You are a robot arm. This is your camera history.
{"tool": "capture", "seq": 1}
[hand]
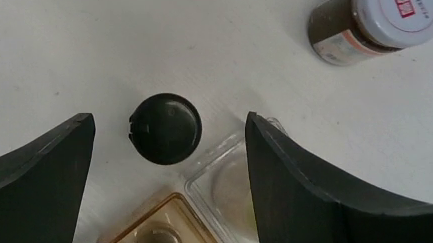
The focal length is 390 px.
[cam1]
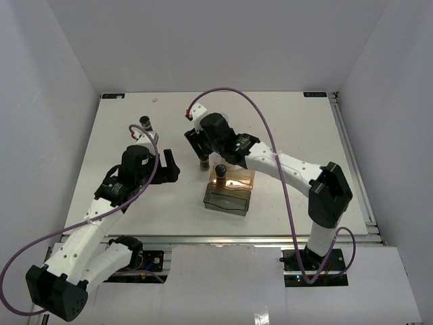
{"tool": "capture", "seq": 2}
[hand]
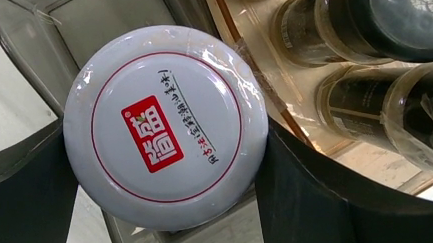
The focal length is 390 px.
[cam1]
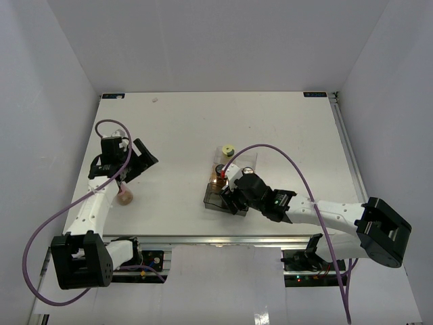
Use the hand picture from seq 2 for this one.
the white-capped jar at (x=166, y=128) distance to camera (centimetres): 11.6
